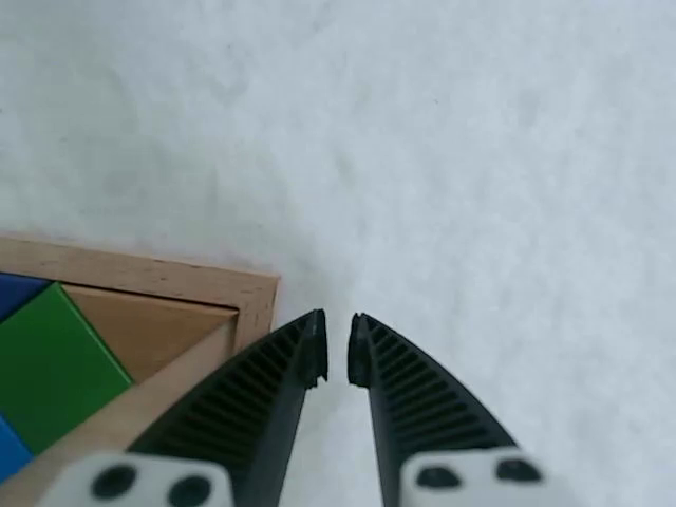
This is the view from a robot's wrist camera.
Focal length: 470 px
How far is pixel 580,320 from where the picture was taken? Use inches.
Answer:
~5.7 inches
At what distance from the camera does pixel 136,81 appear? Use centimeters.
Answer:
~13.9 centimeters
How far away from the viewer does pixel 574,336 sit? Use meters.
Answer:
~0.146 meters
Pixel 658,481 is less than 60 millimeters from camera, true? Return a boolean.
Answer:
False
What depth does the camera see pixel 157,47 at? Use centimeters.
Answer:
~13.8 centimeters
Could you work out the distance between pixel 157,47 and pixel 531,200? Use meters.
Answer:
~0.118 meters
